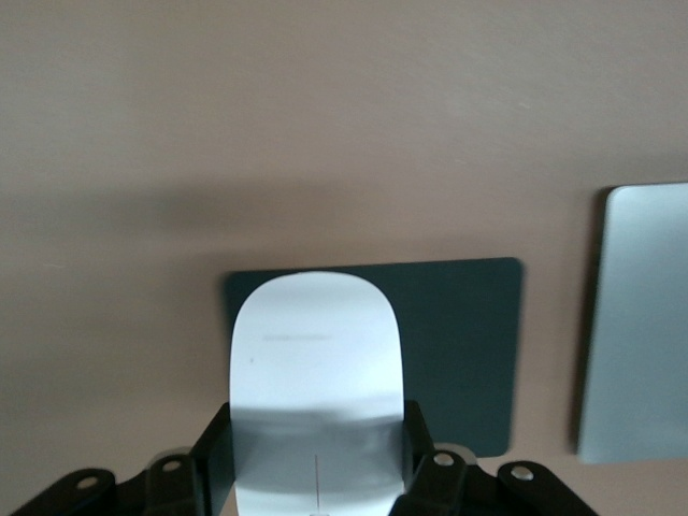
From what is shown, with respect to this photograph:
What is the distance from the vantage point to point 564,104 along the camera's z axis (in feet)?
0.833

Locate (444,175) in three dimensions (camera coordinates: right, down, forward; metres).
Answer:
(0.061, -0.055, 0.263)

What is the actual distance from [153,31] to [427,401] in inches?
11.74

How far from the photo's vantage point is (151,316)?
282 mm

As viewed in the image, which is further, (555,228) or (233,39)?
(555,228)

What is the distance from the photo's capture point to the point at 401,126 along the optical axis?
0.833 ft

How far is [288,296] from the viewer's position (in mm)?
141

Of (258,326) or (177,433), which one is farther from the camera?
(177,433)

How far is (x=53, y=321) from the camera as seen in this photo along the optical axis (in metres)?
0.280

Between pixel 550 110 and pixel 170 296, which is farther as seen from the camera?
pixel 170 296

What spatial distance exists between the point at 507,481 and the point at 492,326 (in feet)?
0.662

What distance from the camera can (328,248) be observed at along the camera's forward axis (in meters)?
0.273

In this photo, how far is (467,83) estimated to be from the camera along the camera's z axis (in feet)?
0.815

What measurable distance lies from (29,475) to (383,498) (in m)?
0.316

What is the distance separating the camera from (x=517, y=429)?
31.9cm

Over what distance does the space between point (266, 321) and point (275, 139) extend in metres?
0.150

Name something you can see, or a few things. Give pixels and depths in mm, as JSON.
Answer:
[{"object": "square black mat", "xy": [463, 345], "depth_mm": 297}, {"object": "white mouse", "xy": [316, 356], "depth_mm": 137}]

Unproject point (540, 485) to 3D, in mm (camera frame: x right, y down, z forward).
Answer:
(47, 54, 100)
